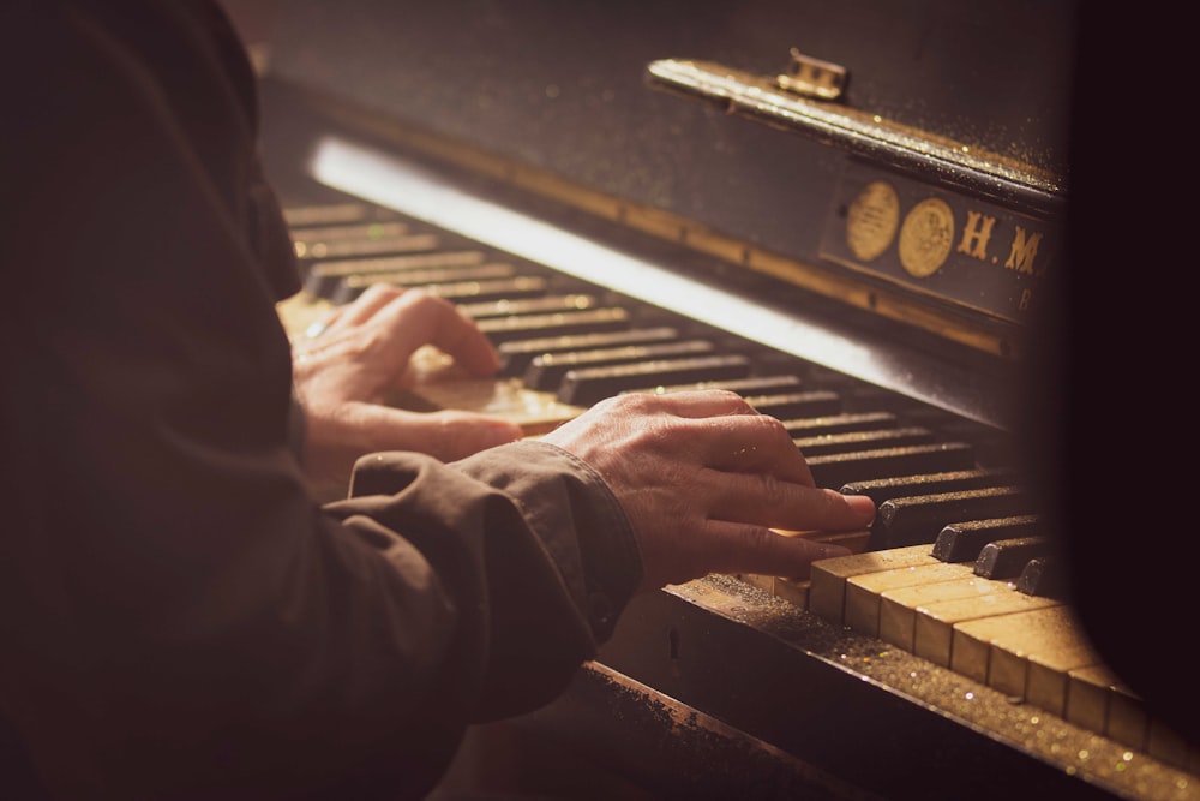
Input: If I'm looking through this camera, how far away is the brass latch seen at [814, 77] in cm?
Output: 115.6cm
Input: Depth reading at the black piano key seen at [645, 376] in cm?
Output: 114.0cm
Input: Need the farther of the spot at [53, 108] and the spot at [696, 249] from the camera.
Output: the spot at [696, 249]
Input: Is it more than 200cm from the camera to the spot at [108, 491]?
Output: no
Input: Straight-line distance, the black piano key seen at [645, 376] to the brass latch seen at [814, 77] in cm?
Output: 16.2cm
Input: Say how far the spot at [64, 81] is from the spot at [53, 108]. Report lengths in cm.
Output: 1.0cm
Input: Between the spot at [108, 491] and the spot at [696, 249], how far is it in cm?
Output: 47.8cm
Input: Find the distance between the spot at [64, 81] and the camera. Report lengths in cm.
Output: 80.6cm
